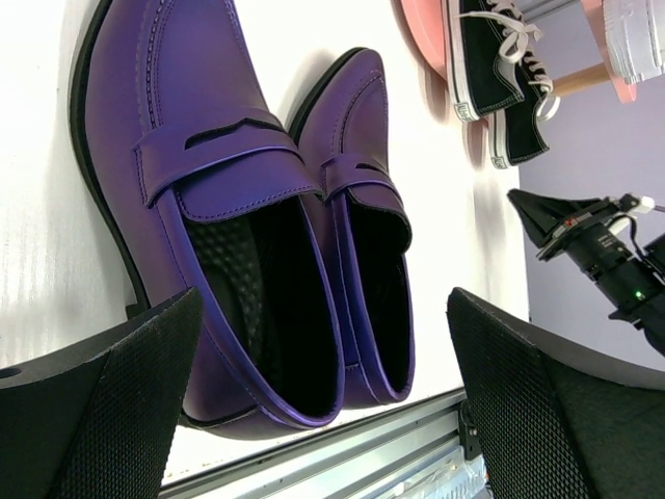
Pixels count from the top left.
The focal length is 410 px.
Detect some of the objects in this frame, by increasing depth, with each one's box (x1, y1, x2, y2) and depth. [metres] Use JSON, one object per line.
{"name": "purple loafer shoe", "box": [71, 0, 344, 439], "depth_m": 0.192}
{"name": "purple loafer shoe", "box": [290, 49, 415, 408], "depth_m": 0.301}
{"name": "black canvas sneaker", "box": [442, 0, 540, 122], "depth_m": 0.500}
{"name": "black canvas sneaker", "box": [487, 48, 560, 168], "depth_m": 0.570}

